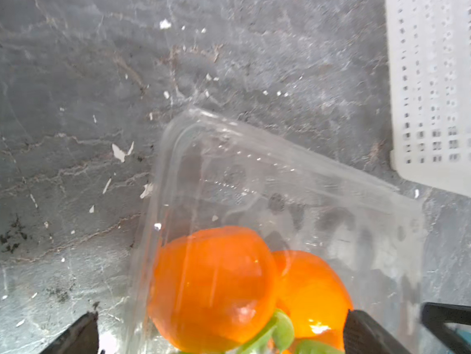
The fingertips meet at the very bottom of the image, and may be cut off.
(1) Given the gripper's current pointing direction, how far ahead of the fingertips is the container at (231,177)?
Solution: 10.2 centimetres
